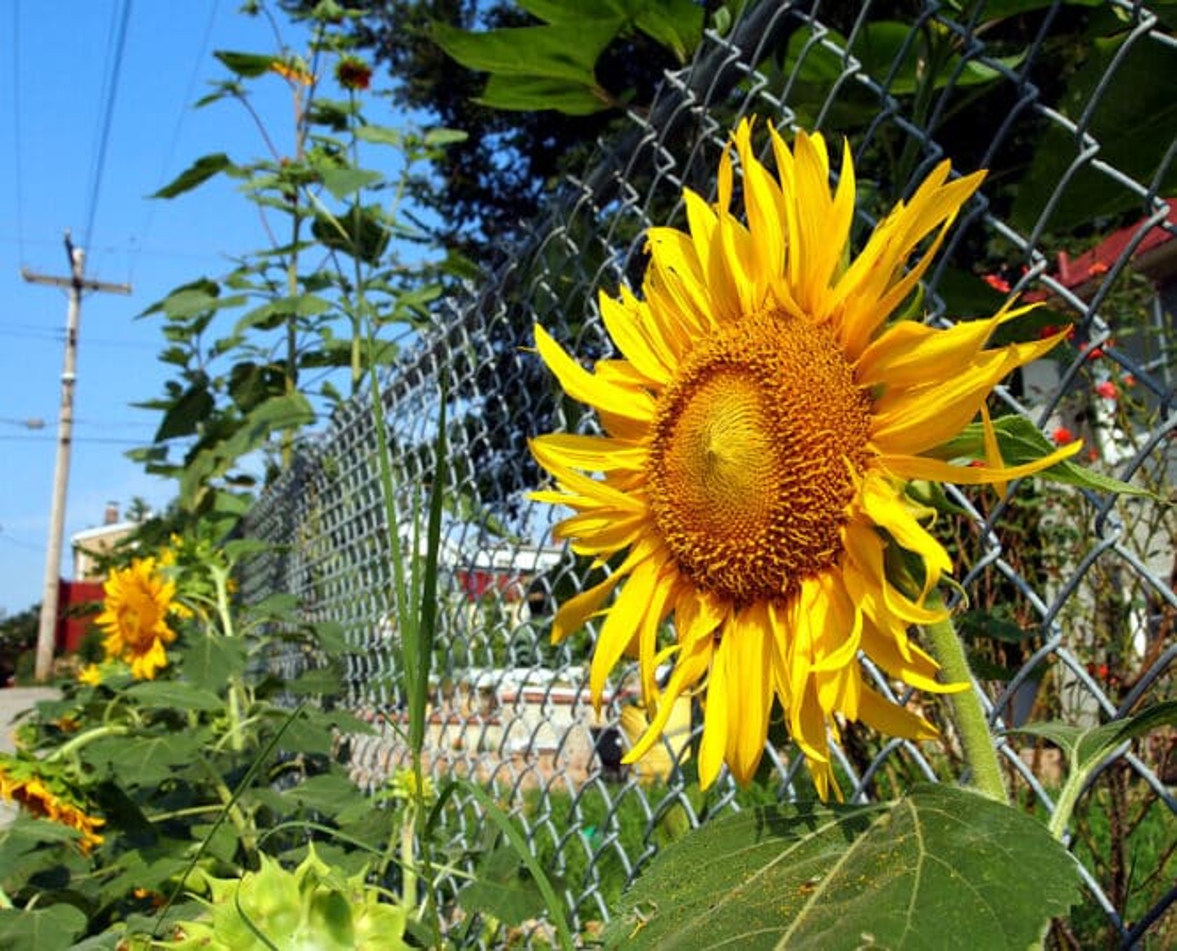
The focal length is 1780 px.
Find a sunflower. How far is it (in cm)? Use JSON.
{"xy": [774, 460], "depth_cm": 59.5}
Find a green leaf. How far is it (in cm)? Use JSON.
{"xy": [856, 877], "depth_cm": 52.5}
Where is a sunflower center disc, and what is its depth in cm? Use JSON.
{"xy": [757, 456], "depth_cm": 59.9}
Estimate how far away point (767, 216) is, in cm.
60.0
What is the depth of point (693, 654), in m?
0.624
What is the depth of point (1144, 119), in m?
0.614
